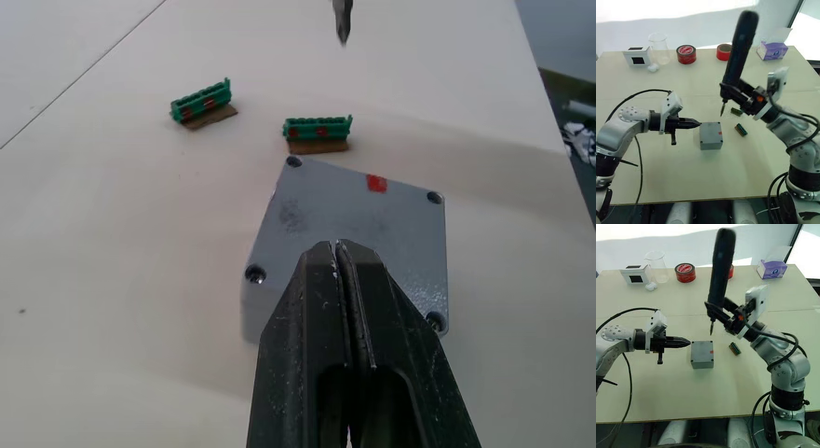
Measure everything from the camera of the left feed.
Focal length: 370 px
Judging by depth only, is the spot at pixel (x=80, y=113) nearer to the viewer than the lid located at (x=359, y=224)?
no

Where along the depth axis is the spot at pixel (x=324, y=203), counting from the camera? Reply in plain English.
The spot at pixel (x=324, y=203) sits about 0.152m away.

Compare the spot at pixel (x=316, y=232) with the spot at pixel (x=323, y=247): which one is closer to the camera? Reply in plain English.
It looks like the spot at pixel (x=323, y=247) is nearer.

Based on this photo, what's the distance between the spot at pixel (x=314, y=286) and the lid located at (x=359, y=224)? Reply in plain English.
Somewhere around 0.079m.

